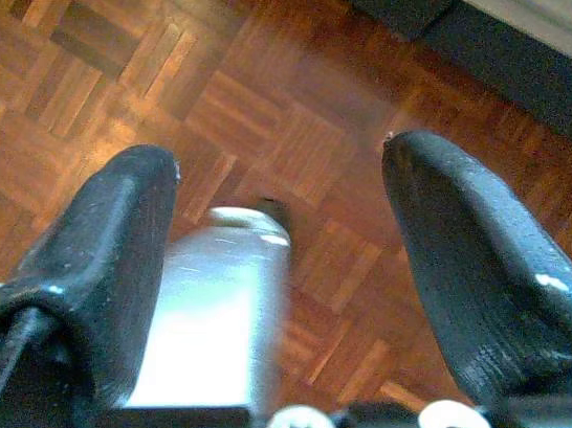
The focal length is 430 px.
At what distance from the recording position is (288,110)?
0.677 meters

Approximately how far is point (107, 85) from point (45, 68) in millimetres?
104

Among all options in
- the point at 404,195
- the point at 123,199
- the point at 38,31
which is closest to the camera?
the point at 123,199

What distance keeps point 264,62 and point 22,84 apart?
1.292ft

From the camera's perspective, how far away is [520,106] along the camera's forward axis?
69.4 cm

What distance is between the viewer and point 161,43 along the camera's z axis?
0.660 metres

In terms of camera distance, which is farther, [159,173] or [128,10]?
[128,10]

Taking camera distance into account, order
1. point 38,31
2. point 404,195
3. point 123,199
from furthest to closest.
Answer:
1. point 38,31
2. point 404,195
3. point 123,199

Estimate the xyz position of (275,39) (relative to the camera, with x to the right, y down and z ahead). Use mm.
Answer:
(-19, -282, 665)

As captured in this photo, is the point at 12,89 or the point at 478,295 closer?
the point at 478,295

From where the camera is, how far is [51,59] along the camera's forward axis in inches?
25.78

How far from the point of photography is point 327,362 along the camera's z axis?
0.720 m

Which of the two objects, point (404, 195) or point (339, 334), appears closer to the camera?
point (404, 195)

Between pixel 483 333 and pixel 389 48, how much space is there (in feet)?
2.239

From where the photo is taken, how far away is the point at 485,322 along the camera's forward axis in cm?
6.6

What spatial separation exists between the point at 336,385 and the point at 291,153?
39.8cm

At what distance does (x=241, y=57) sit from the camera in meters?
0.666

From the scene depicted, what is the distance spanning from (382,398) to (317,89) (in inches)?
20.80

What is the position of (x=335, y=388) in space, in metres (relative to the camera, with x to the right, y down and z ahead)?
(0.082, 0.294, 0.725)

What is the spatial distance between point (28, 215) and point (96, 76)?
25.4cm

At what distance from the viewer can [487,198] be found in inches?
2.63

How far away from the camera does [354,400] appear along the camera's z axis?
2.385 ft

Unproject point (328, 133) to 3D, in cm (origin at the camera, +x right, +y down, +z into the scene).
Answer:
(6.7, -13.2, 68.3)
